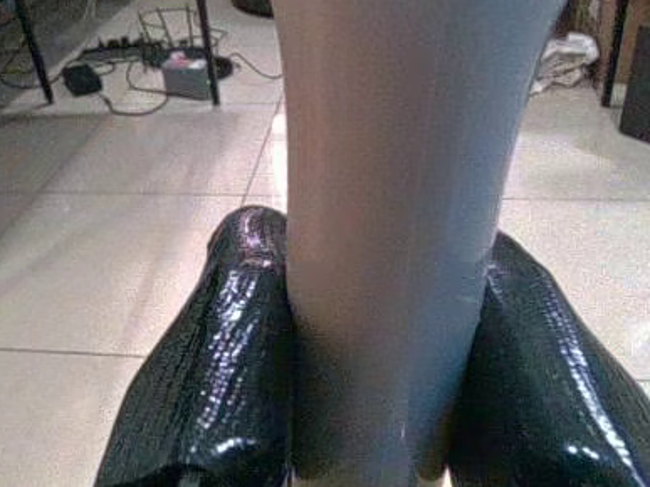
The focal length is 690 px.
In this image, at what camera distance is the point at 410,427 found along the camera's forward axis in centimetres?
7.2

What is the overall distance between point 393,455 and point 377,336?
1.7 cm

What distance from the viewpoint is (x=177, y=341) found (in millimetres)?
64

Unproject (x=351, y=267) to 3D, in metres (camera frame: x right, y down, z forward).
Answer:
(0.002, 0.002, 0.062)

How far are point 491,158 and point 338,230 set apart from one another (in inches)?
0.57

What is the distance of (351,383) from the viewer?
0.227 ft

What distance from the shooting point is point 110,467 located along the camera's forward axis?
0.198ft

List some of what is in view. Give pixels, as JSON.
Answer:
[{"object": "broom handle", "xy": [412, 115]}]

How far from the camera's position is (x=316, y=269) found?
0.212 feet

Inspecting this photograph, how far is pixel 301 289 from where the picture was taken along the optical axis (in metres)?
0.068

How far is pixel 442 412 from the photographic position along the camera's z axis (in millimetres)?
73

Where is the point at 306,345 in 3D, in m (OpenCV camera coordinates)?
(-0.002, 0.010, 0.070)

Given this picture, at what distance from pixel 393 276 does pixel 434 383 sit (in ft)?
0.048

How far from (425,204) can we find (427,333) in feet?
0.047

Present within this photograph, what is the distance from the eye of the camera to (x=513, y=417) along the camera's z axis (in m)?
0.062
